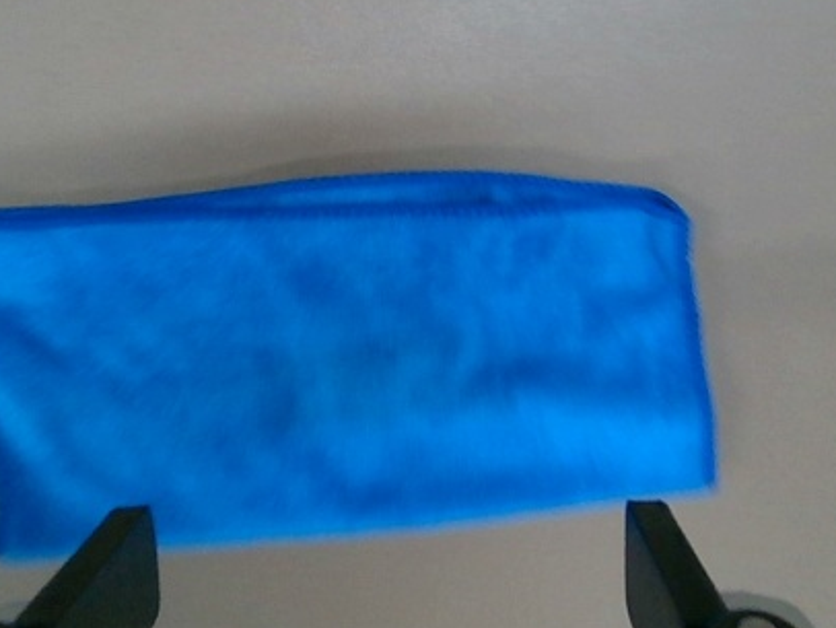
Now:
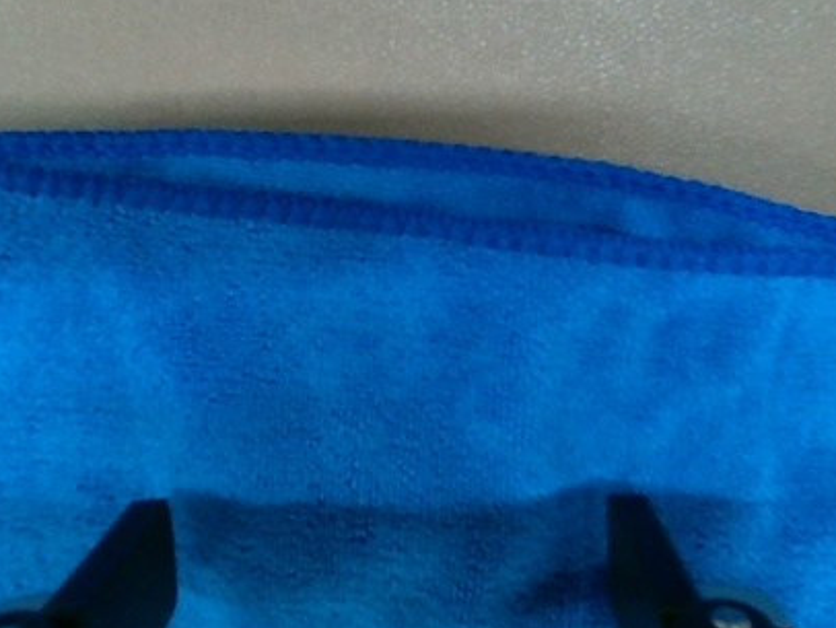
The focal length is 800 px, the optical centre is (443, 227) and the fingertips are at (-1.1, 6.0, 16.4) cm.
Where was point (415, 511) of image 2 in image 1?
[416, 341]
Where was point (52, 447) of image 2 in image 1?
[241, 337]
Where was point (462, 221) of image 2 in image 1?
[419, 206]
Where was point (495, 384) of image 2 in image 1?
[443, 279]
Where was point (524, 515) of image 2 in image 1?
[466, 336]
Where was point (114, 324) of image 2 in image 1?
[263, 275]
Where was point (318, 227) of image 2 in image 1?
[353, 218]
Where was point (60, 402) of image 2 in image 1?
[242, 315]
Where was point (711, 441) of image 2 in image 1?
[547, 291]
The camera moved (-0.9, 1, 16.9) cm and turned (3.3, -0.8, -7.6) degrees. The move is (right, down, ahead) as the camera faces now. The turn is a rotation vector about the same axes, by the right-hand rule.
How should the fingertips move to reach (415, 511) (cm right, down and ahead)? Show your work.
Match in image 1: (416, 341)
Lens distortion: small
Without the rotation = (416, 341) rotated by (-3.3, 0.8, 7.6) degrees = (409, 384)
Parallax in y = 384 - 511 = -127 px
Pixels from centre = 384 - 227 = 157 px
Depth = (focal length · move down - pixels from centre · move ahead) / parallax = (800 · 1 - 157 · 16.9) / (-127) = (800 - 2653.3) / (-127) = -1853.3 / (-127) = 14.6 cm
Right of the camera = (x - centre x) · depth / focal length = (415 - 443) · 14.6 / 800 = -0.5 cm
Down from the camera = (y - centre y) · depth / focal length = (511 - 227) · 14.6 / 800 = 5.2 cm
Offset = (right, down, depth) - fingertips = (-0.5, 5.2, 14.6) - (-1.1, 6.0, 16.4) = (0.6, -0.8, -1.8) cm
Between the fingers? yes
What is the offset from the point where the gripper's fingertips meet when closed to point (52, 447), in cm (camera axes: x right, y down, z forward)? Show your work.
Match in image 1: (241, 337)
Lens distortion: small
Without the rotation = (241, 337) rotated by (-3.3, 0.8, 7.6) degrees = (235, 357)
Parallax in x = 235 - 52 = 183 px
Pixels from centre = 235 - 443 = -208 px
Depth = (focal length · move right - pixels from centre · move ahead) / parallax = (800 · (-0.9) - (-208) · 16.9) / 183 = (-720 - (-3515.2)) / 183 = 2795.2 / 183 = 15.3 cm
Right of the camera ≈ -7.6 cm
Down from the camera ≈ 4.3 cm
Offset = (right, down, depth) - fingertips = (-7.6, 4.3, 15.3) - (-1.1, 6.0, 16.4) = (-6.5, -1.7, -1.1) cm
Between the fingers? no
